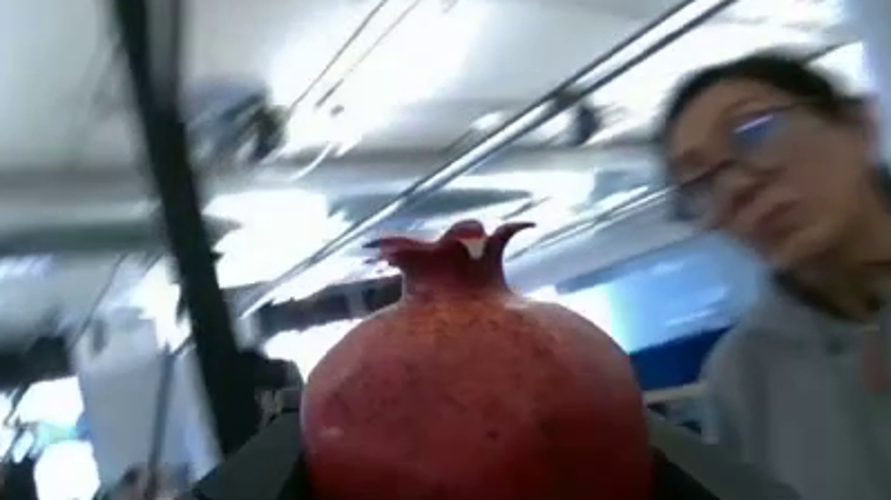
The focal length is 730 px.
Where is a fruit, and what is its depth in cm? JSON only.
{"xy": [474, 414], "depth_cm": 7.8}
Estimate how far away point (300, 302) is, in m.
4.620
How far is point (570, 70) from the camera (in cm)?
375.4
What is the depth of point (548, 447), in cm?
7.7
